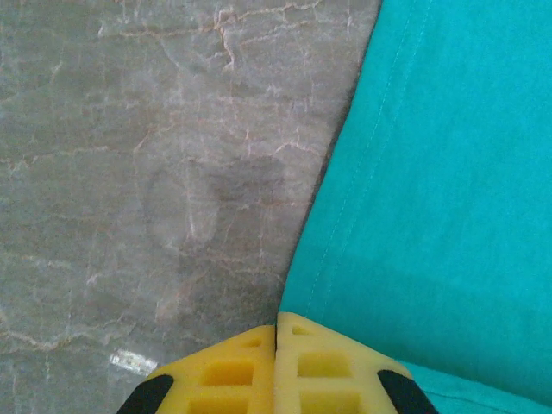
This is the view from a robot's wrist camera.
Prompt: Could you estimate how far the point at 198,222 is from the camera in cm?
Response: Approximately 13.2 cm

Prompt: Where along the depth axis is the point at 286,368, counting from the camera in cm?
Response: Approximately 6.5 cm

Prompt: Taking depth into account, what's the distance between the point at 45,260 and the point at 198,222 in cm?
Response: Approximately 6.0 cm

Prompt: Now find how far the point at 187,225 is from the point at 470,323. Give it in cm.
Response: Approximately 12.2 cm

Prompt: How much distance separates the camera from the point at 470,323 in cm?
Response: Approximately 13.9 cm

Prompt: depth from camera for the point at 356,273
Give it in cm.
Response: Approximately 13.5 cm

